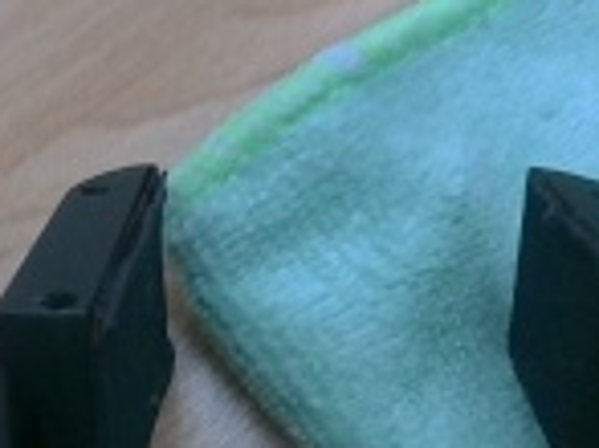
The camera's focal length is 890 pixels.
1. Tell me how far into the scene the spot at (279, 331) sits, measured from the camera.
Roughly 100 millimeters.
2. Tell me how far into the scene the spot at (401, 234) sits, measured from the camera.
Roughly 106 millimeters.
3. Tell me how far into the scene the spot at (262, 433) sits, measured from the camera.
Roughly 108 millimeters.
